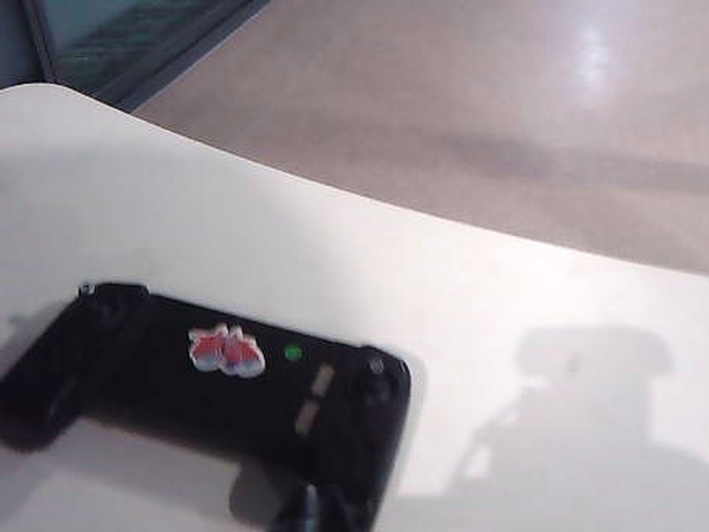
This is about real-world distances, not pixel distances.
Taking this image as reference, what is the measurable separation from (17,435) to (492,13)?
2479 millimetres

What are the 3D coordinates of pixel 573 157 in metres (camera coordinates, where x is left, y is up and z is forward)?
(-0.595, 0.295, 1.885)

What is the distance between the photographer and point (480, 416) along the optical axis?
16.87 inches

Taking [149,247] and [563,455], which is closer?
[563,455]

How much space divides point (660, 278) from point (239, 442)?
0.325 metres

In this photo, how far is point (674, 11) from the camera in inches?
102.63

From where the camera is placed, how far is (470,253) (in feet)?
1.740

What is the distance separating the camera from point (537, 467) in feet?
1.329

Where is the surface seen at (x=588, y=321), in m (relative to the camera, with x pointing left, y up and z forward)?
(-0.162, -0.038, 0.485)

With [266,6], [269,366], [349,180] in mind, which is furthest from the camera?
[266,6]

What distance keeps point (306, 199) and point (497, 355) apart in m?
0.206

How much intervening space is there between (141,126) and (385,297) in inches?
11.58

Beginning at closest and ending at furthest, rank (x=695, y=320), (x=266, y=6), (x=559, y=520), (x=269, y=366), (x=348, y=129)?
(x=559, y=520) → (x=269, y=366) → (x=695, y=320) → (x=348, y=129) → (x=266, y=6)

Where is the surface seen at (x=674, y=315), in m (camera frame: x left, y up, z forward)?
(-0.223, -0.035, 0.490)

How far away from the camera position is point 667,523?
38.3 centimetres

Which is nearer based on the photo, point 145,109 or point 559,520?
point 559,520

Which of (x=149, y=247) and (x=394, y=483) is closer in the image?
(x=394, y=483)

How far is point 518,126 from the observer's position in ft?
6.525

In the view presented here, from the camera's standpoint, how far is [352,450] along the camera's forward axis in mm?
364

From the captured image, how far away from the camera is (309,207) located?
1.850 feet

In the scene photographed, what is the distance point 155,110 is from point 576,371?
5.775ft

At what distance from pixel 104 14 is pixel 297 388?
1670 mm

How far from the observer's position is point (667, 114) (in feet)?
6.774
